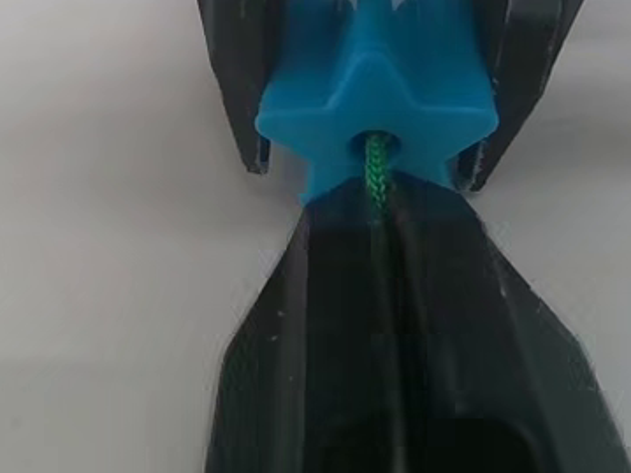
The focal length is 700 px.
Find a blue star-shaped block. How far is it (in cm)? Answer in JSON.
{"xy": [378, 57], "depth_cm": 8.5}
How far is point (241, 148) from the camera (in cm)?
10.5
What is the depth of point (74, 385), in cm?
9.0
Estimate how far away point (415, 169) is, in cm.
9.4
